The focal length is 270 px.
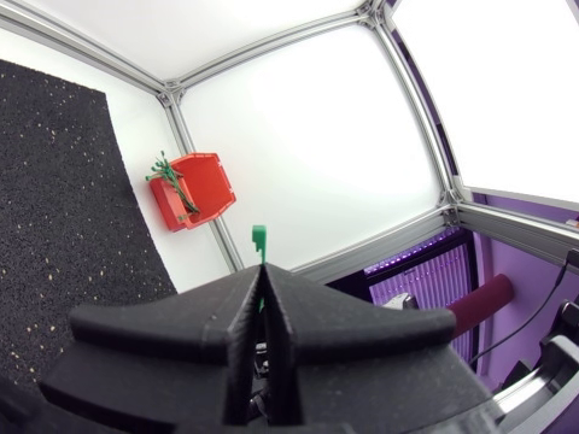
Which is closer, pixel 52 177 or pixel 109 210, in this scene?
pixel 52 177

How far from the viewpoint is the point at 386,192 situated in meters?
0.841

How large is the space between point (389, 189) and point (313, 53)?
0.502 metres

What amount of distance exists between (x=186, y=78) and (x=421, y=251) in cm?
266.6

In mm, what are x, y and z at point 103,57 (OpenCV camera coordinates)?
(-387, -335, 404)

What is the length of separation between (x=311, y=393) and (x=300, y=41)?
935mm

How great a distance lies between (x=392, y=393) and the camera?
0.032m

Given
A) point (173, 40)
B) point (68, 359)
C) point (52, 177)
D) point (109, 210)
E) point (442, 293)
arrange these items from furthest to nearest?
point (442, 293), point (173, 40), point (109, 210), point (52, 177), point (68, 359)

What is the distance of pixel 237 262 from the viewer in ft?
2.804

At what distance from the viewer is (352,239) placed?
0.870 metres

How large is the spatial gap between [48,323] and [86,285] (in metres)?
0.085

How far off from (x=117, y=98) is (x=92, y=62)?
0.115 metres

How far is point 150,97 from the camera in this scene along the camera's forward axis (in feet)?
2.238

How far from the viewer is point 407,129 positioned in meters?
0.802

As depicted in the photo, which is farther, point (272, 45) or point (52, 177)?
point (272, 45)

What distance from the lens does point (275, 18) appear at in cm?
64.1

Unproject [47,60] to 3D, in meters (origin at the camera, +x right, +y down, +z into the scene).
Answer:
(-0.405, -0.260, 0.267)

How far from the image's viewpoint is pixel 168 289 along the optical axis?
17.94 inches

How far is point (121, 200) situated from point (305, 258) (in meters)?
0.608

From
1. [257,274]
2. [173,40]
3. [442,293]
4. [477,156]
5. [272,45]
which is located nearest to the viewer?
[257,274]

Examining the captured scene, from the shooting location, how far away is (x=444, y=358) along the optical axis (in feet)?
0.124

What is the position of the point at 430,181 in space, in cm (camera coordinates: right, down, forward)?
(47.6, -11.0, 83.1)
